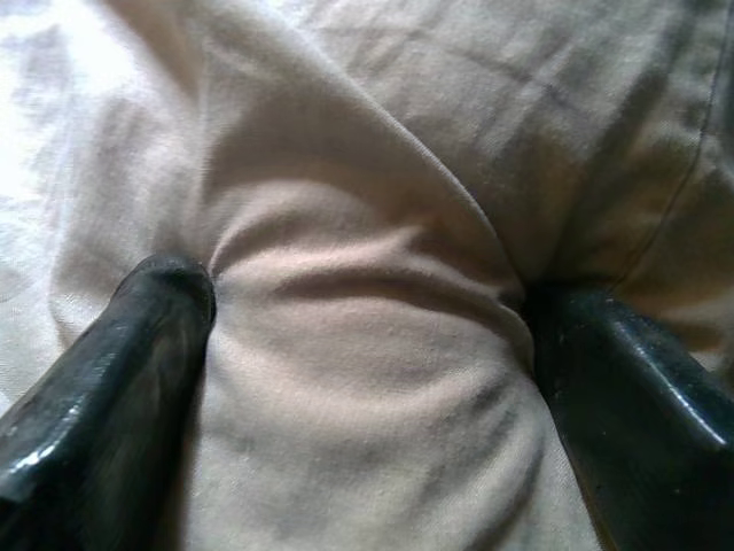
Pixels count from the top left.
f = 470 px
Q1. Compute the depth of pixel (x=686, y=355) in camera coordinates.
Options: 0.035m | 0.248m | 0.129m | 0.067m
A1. 0.067m

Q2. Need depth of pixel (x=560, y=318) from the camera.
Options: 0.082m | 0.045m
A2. 0.082m

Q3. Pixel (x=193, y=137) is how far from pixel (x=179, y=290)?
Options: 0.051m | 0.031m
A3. 0.031m

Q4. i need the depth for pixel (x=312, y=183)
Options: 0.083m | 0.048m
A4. 0.083m

